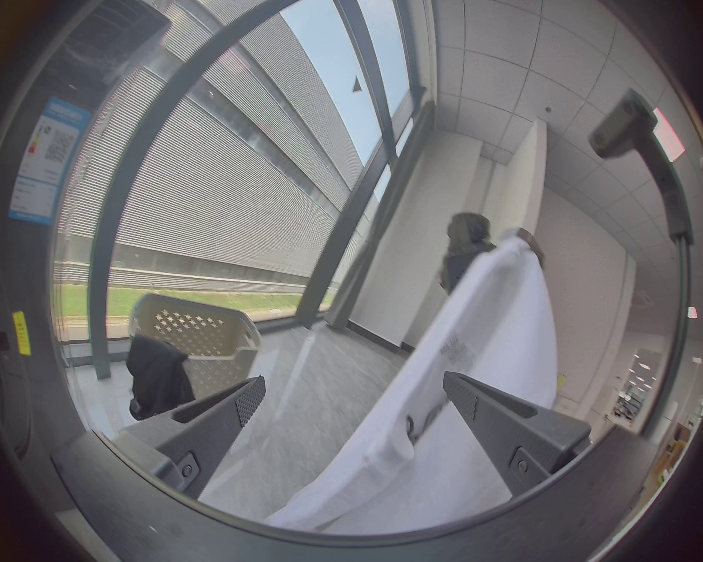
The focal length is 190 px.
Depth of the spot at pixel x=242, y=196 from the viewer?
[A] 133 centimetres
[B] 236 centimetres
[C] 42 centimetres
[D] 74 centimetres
D
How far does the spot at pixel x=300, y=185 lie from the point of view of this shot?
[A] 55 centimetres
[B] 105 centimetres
B
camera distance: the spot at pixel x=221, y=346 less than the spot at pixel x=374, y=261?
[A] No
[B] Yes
B
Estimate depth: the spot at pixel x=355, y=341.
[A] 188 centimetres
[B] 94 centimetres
A
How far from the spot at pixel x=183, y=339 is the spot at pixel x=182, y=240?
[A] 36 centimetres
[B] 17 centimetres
A
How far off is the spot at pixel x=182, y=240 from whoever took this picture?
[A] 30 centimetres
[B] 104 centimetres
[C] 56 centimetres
C
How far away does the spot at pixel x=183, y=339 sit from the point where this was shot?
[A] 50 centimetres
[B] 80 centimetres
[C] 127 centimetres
A
